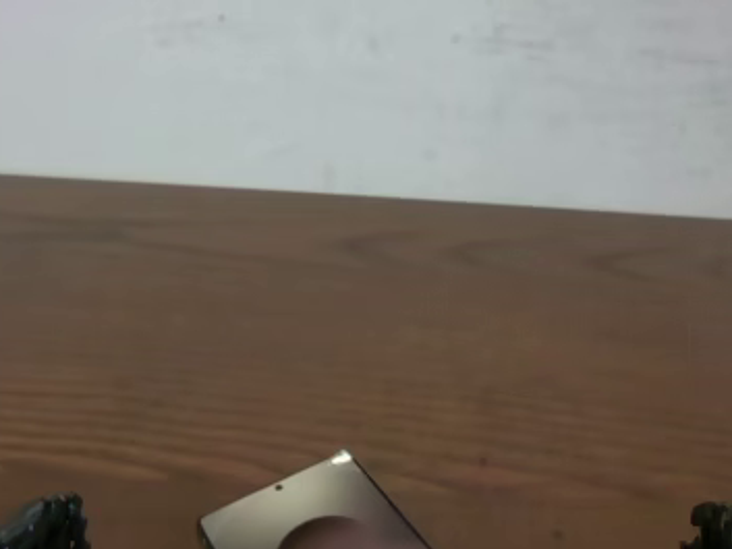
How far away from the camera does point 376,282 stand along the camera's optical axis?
0.481 meters

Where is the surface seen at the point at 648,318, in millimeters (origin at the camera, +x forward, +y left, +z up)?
(455, -196, -30)

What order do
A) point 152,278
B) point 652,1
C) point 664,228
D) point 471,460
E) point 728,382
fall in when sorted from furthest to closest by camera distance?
point 664,228, point 652,1, point 152,278, point 728,382, point 471,460

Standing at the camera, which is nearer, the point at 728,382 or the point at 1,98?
the point at 728,382

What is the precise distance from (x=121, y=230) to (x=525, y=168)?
1.134 ft

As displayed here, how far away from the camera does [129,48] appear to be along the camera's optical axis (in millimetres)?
567

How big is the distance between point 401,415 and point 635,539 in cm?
13.0

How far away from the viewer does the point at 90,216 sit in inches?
21.89

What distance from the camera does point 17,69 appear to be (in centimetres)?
57.9

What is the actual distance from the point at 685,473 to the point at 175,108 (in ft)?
1.578

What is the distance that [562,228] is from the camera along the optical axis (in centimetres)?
57.6

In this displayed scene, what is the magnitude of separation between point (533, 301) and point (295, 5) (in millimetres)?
300

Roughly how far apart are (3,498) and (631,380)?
335 millimetres

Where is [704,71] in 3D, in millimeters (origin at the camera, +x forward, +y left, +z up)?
(556, -285, 171)

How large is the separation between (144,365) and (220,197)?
24.2cm

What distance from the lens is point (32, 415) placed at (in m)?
0.351

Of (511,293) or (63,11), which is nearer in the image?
(511,293)

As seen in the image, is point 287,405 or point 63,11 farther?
point 63,11

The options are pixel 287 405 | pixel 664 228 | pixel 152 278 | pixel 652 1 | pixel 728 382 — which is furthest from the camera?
pixel 664 228

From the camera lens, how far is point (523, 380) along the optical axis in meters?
0.390

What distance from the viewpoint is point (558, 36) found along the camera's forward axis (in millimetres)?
548

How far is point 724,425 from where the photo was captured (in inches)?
14.18

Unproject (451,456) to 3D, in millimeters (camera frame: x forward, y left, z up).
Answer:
(334, -43, -92)
